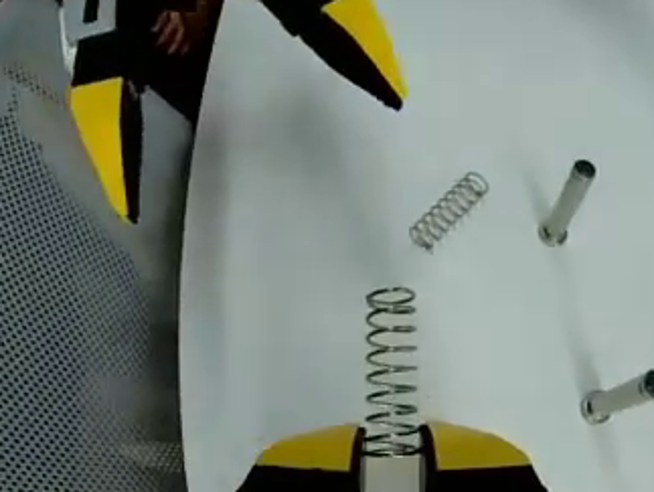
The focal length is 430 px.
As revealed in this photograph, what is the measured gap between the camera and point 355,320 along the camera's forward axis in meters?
0.210

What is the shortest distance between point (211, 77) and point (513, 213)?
26.2cm

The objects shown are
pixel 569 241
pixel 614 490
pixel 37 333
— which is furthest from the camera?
pixel 569 241

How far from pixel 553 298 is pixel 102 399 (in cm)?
24.8

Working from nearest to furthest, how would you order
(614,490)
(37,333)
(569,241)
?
(614,490) → (37,333) → (569,241)

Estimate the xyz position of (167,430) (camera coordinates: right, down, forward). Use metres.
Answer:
(-0.094, 0.104, 0.217)

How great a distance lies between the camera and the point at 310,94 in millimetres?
301

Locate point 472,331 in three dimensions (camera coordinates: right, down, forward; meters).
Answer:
(0.070, 0.042, 0.197)

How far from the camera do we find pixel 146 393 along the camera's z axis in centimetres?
22.4

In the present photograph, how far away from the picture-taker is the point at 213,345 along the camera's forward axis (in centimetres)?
21.7

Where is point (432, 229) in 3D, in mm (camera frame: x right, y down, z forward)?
(57, -9, 228)

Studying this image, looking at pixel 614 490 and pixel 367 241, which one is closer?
pixel 614 490

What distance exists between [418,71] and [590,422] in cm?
26.0

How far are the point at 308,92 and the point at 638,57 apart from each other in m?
0.293

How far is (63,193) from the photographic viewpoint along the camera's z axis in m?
0.215

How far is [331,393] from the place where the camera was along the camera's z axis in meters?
0.194

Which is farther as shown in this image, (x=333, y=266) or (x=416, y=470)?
(x=333, y=266)

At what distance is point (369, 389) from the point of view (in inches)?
7.58

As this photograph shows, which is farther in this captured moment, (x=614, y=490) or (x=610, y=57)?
(x=610, y=57)

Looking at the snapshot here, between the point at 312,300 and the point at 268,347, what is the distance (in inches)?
1.31

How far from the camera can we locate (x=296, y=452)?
0.310ft

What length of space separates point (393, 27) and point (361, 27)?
0.225 m

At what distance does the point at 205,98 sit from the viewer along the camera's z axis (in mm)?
319
